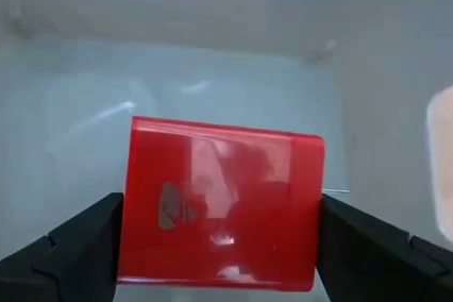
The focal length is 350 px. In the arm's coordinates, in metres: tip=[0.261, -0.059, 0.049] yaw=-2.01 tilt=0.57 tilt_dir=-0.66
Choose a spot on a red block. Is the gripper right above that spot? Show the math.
Red block: at (223, 187)
Going straight down, the gripper lands at: (214, 205)
Offset right in the image ≈ -0.003 m
Offset up in the image ≈ 0.004 m
Image right, in the arm's axes = (cos(yaw), sin(yaw)) = (cos(-2.01), sin(-2.01)) = (-0.425, -0.905)
Image up, in the arm's axes = (-sin(yaw), cos(yaw)) = (0.905, -0.425)
Move = offset right · image right + offset up · image up = -0.003 · (-0.425, -0.905) + 0.004 · (0.905, -0.425) = (0.005, 0.001) m
New position = tip + move = (0.261, -0.059) + (0.005, 0.001) = (0.266, -0.058) m
Length of the move = √(0.005² + 0.001²) = 0.005 m
Lined up (within 0.02 m)? 0.005 < 0.02, so yes
